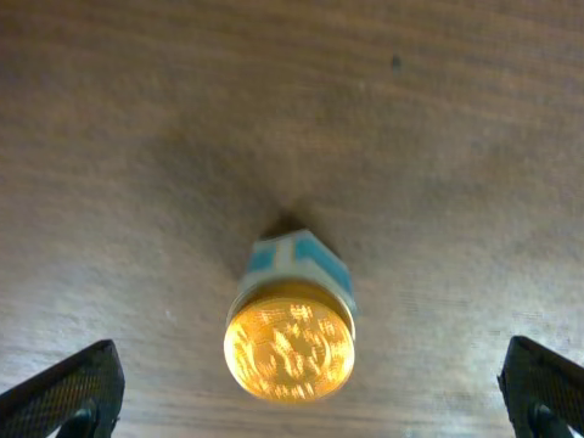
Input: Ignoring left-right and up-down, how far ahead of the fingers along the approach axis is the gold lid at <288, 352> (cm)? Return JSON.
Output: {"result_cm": 2}
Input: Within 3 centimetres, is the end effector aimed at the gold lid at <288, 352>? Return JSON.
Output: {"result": true}
